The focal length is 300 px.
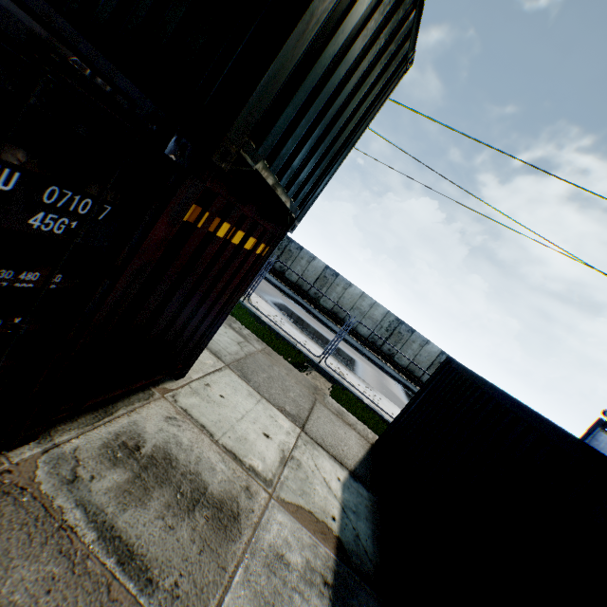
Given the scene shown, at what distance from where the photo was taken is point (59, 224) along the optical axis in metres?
1.78

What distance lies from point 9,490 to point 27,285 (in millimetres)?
1773

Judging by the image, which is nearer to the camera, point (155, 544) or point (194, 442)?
point (155, 544)

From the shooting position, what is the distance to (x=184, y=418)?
429 centimetres

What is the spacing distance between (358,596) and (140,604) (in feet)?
8.48

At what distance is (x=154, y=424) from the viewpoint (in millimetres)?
3857

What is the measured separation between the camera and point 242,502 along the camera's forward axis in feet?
12.1

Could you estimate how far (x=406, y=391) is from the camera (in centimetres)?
1989

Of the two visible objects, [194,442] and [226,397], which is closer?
[194,442]

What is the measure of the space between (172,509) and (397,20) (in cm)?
565

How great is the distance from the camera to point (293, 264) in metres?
25.1

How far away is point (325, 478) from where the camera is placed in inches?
207

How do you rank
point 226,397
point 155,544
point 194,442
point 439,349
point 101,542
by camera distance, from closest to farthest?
point 101,542
point 155,544
point 194,442
point 226,397
point 439,349

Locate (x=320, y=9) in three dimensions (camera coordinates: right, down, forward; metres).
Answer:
(0.12, -2.14, 2.20)

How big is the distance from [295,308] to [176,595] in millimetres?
17437

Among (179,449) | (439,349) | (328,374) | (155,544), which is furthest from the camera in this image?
(439,349)

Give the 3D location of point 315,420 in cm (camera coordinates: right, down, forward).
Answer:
(27, 268, 694)

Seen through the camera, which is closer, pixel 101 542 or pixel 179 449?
pixel 101 542

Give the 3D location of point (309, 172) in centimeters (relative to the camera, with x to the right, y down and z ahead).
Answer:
(8, -172, 397)

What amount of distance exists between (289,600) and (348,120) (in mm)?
5467

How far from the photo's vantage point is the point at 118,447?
328cm

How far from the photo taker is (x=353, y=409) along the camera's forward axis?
930 centimetres

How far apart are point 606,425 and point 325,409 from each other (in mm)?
24948
